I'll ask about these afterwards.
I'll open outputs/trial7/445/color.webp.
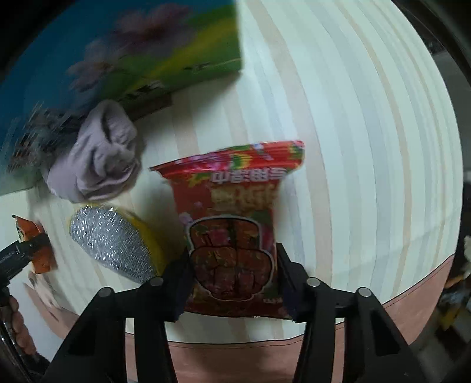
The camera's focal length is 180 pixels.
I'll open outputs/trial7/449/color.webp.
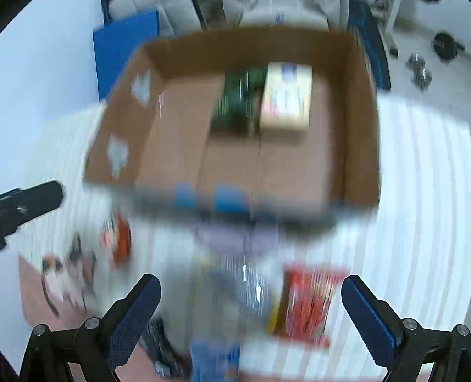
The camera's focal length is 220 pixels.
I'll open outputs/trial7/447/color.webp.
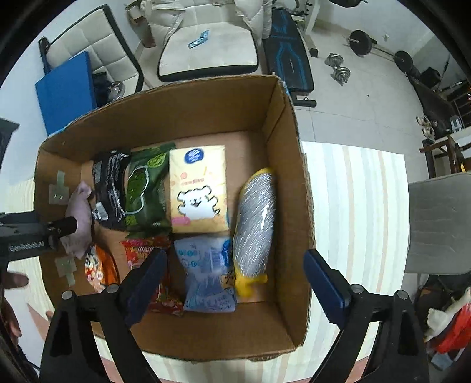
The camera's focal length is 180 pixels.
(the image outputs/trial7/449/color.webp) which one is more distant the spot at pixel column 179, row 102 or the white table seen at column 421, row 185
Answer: The spot at pixel column 179, row 102.
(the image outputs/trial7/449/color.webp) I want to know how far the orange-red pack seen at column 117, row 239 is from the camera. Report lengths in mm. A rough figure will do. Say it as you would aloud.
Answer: Two hundred eighty-two millimetres.
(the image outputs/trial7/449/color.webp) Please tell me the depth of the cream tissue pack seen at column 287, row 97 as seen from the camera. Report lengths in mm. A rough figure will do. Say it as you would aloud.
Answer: Two hundred forty-three millimetres.
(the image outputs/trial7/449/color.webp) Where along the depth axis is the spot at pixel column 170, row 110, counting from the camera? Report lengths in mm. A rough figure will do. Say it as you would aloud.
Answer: Three hundred thirty-seven millimetres.
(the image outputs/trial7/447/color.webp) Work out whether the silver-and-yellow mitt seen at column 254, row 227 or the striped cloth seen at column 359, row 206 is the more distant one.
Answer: The striped cloth.
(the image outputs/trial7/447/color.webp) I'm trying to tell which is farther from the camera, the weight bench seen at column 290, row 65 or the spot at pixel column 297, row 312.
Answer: The weight bench seen at column 290, row 65.
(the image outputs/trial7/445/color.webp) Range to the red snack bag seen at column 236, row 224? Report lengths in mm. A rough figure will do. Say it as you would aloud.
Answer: Eighty millimetres.
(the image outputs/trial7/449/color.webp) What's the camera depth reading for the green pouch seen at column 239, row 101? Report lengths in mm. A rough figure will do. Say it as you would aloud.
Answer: Two hundred fifty-six millimetres.
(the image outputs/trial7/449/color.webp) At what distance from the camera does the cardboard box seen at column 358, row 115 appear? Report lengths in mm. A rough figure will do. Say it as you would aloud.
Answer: Two hundred five millimetres.
